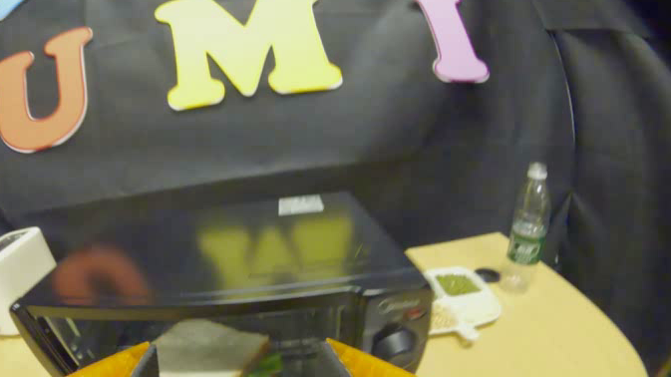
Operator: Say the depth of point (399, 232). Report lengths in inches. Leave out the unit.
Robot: 28.1
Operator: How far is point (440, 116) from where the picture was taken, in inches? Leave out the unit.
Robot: 27.2
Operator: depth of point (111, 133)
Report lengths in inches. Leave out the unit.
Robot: 20.7
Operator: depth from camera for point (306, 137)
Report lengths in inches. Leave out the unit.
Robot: 25.0
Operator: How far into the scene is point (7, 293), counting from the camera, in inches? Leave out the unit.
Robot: 11.6
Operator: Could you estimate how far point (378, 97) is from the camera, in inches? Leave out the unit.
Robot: 25.8
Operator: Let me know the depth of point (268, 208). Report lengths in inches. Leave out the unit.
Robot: 15.4
